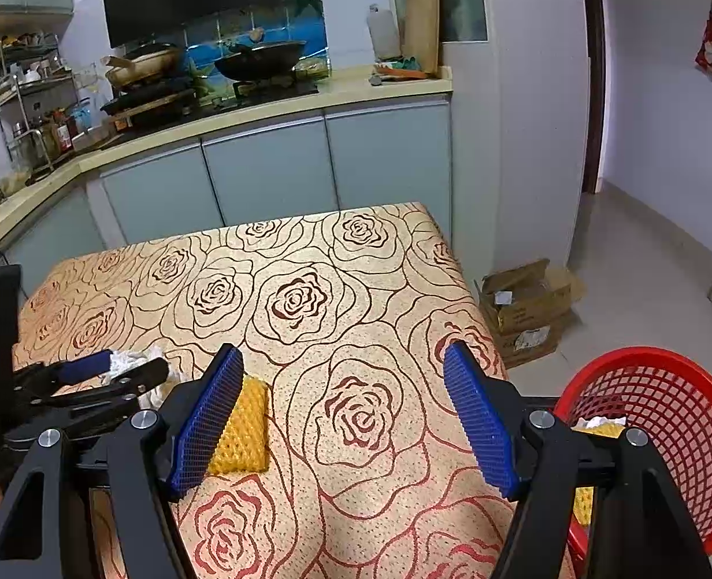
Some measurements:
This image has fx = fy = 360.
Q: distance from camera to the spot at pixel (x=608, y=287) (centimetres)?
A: Approximately 122.8 centimetres.
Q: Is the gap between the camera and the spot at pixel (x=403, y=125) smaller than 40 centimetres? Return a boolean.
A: False
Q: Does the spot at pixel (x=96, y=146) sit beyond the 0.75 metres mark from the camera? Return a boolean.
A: True
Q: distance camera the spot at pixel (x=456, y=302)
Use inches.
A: Approximately 12.5 inches.
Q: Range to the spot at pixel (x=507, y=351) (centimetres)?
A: Approximately 98.9 centimetres.
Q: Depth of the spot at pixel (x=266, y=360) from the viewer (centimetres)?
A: Approximately 29.1 centimetres.
